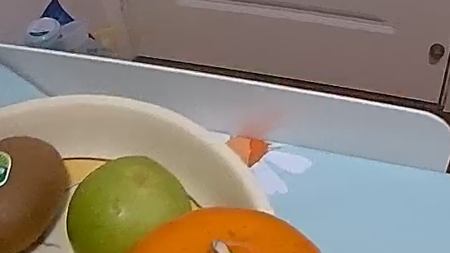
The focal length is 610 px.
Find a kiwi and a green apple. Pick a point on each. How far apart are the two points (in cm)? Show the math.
Kiwi: at (11, 194), depth: about 25.4 cm
Green apple: at (125, 197), depth: about 23.5 cm
Difference across the image: about 5.4 cm
Depth difference = 25.4 - 23.5 = 1.9 cm
Straight-line distance = sqrt(difference across the image^2 + depth difference^2) = sqrt(5.4^2 + 1.9^2) = 5.7 cm
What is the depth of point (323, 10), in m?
1.30
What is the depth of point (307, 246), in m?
0.13
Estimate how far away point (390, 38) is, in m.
1.30
